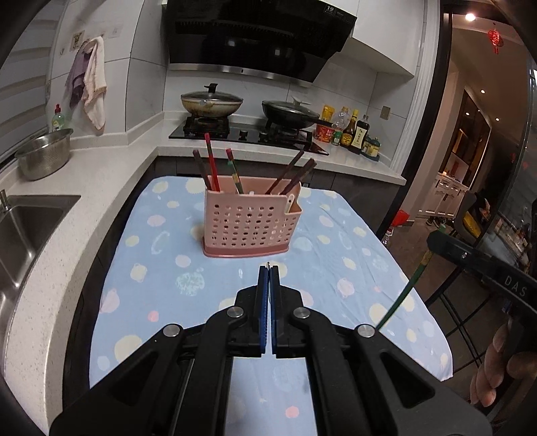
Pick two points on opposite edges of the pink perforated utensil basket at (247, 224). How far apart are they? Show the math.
Actual span ≈ 15.7 cm
Edge pixels: (251, 256), (254, 177)
Span in the image = √((254 - 251)² + (256 - 177)²) = 79 px
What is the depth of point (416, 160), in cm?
100.3
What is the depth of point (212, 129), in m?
0.908
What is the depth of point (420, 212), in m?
2.539
